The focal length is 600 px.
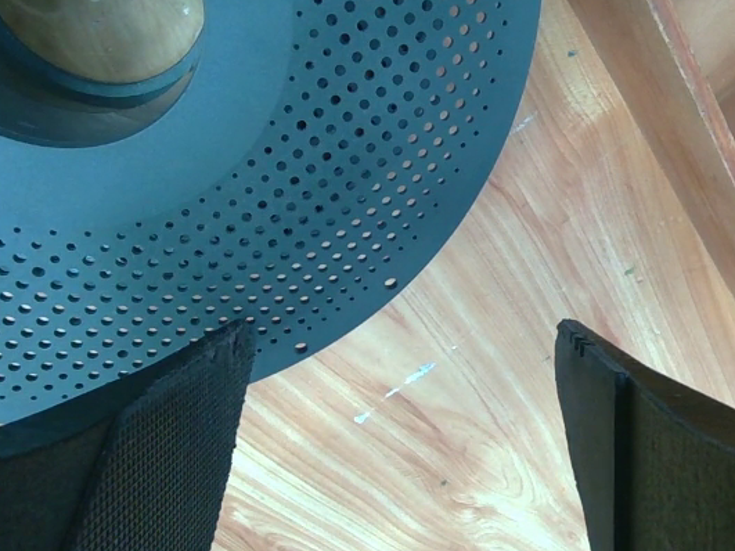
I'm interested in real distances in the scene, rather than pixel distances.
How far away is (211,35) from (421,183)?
0.06 metres

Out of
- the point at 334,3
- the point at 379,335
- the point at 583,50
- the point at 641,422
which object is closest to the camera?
the point at 641,422

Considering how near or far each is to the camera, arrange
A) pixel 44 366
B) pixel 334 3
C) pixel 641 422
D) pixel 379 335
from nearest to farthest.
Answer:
pixel 641 422 → pixel 334 3 → pixel 44 366 → pixel 379 335

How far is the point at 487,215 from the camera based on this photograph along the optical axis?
22.8 cm

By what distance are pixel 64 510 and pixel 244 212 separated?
0.07m

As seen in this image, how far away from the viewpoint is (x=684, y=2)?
199 mm

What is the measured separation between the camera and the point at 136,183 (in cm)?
13.0

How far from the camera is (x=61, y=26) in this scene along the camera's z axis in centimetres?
17.2

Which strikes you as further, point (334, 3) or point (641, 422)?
point (334, 3)

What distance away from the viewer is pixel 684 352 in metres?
0.29

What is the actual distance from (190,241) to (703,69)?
0.20m

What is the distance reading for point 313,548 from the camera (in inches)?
11.71

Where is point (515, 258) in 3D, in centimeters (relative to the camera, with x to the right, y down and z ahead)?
(6.1, -0.7, 24.0)

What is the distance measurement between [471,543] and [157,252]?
260 mm

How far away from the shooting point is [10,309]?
0.14 meters

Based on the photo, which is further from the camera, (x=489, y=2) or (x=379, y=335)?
(x=379, y=335)

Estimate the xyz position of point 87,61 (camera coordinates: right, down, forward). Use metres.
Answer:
(-0.080, -0.062, 0.177)

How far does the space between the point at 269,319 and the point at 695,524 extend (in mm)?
107

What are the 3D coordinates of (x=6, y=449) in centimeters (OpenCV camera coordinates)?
(-4.2, 2.0, 7.4)

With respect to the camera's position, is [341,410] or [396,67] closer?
[396,67]

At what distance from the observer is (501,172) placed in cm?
22.0

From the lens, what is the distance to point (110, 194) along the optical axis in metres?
0.13

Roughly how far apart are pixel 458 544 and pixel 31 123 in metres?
0.29
